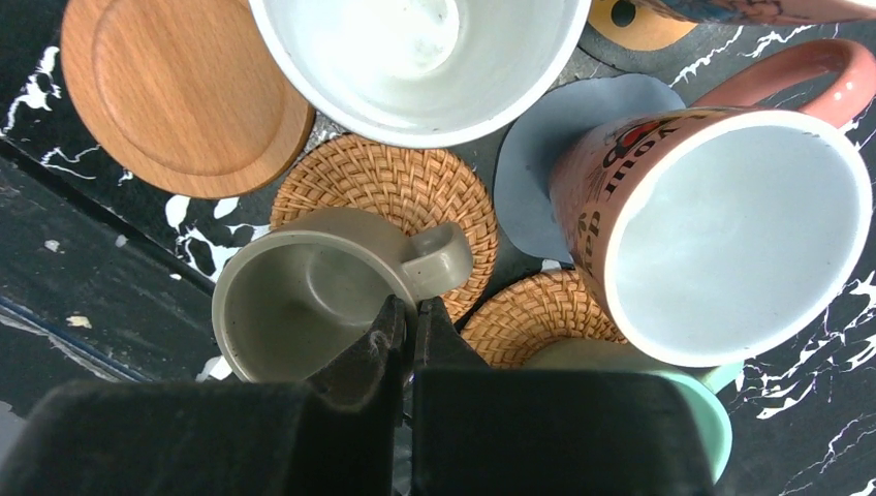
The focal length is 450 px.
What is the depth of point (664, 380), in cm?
3.4
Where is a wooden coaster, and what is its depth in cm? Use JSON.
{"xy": [181, 93], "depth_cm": 16.8}
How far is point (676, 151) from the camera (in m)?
0.102
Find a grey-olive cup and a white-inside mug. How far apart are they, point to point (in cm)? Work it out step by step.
Grey-olive cup: pixel (300, 300), depth ≈ 17.8 cm
White-inside mug: pixel (413, 52), depth ≈ 16.6 cm
Difference in the image plane ≈ 10.4 cm
Depth difference = 17.8 - 16.6 = 1.2 cm
Straight-line distance = √(difference in the image plane² + depth difference²) = √(10.4² + 1.2²) = 10.5 cm
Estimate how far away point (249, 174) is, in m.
0.180
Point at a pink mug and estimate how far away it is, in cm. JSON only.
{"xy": [713, 217], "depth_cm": 15.9}
